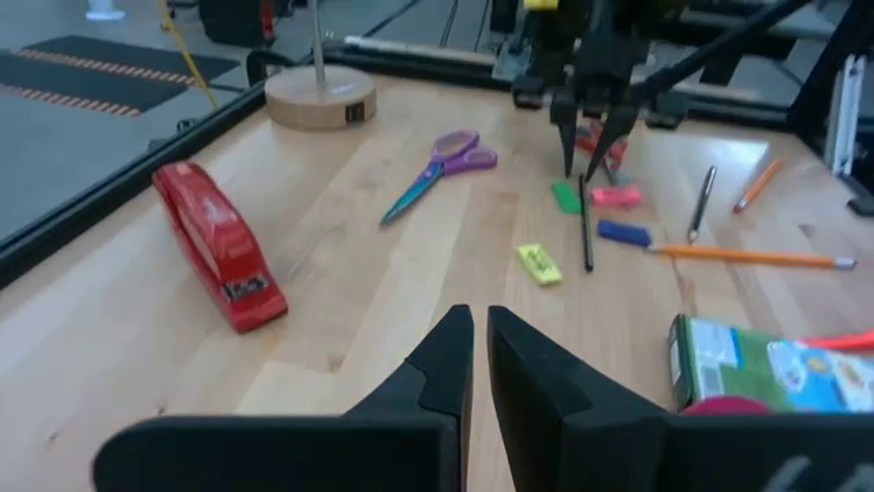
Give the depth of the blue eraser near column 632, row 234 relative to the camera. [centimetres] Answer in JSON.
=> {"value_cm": 39.9}
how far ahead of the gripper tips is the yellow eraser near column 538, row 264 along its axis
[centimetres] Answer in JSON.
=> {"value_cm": 23.9}
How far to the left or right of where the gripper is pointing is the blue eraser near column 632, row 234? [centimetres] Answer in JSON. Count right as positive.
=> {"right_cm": 16.3}
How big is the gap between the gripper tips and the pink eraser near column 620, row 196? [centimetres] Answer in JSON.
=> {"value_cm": 38.8}
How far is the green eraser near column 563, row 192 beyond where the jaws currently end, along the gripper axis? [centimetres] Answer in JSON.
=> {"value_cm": 35.0}
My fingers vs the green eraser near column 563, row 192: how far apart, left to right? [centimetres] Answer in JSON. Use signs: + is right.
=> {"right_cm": 11.4}
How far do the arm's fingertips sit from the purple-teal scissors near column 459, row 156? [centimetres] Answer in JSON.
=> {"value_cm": 40.4}
